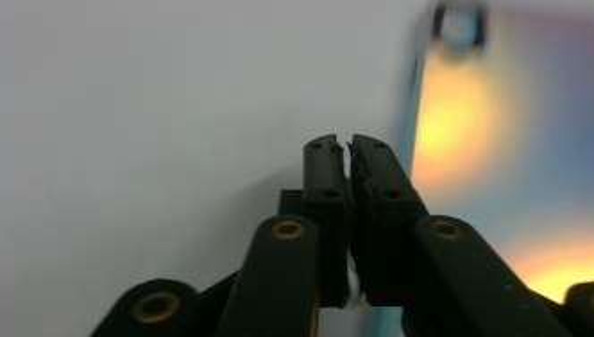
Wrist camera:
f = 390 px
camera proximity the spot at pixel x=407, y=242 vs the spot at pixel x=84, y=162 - the spot at pixel x=407, y=242
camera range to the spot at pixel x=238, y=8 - 6.6 inches
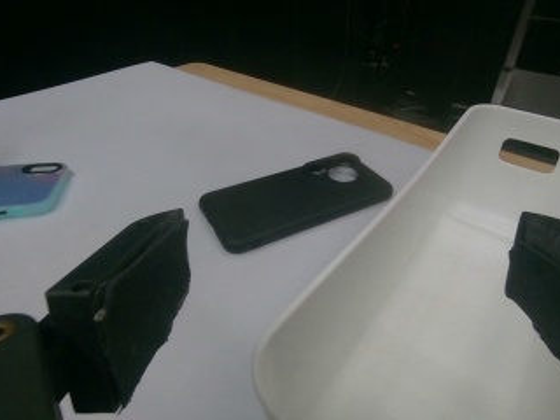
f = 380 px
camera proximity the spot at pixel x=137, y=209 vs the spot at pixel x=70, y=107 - the spot at pixel x=137, y=209
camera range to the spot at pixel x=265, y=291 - 10.3 inches
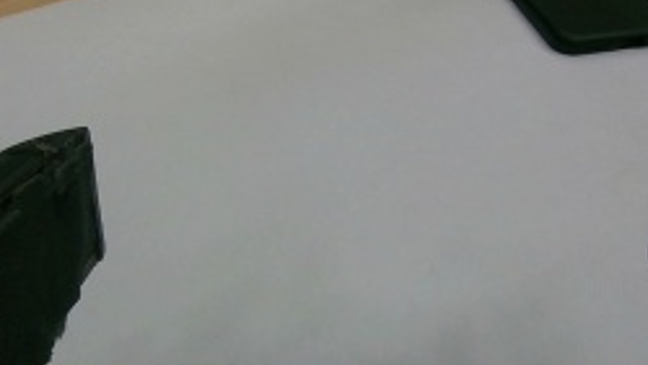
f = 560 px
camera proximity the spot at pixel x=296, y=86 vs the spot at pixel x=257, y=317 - the spot at pixel x=257, y=317
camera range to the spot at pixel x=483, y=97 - 10.8 inches
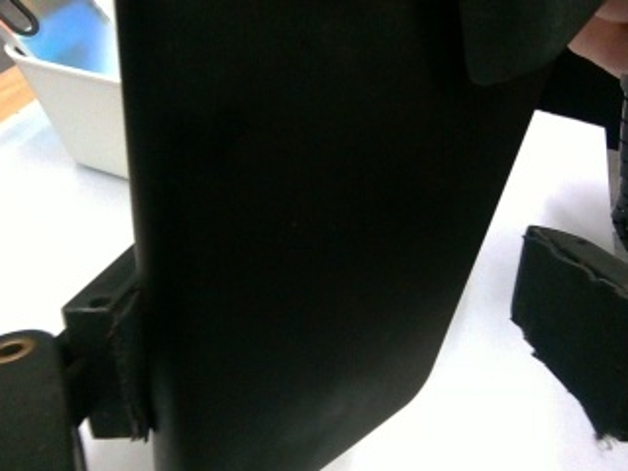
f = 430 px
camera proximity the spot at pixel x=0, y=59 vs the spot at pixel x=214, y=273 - the spot at pixel x=214, y=273
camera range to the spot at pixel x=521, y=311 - 3.7 inches
